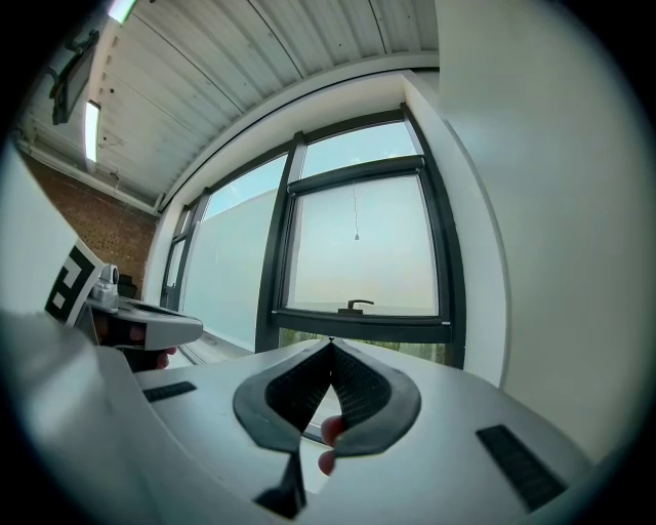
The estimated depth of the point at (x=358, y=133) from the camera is 41.2 in.
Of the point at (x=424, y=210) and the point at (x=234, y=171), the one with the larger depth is the point at (x=234, y=171).
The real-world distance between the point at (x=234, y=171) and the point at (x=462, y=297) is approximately 92.9 in.
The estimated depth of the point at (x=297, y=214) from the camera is 39.1 in.
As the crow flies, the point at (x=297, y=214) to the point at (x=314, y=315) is 25.5 in.
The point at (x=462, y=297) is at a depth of 18.3 in.
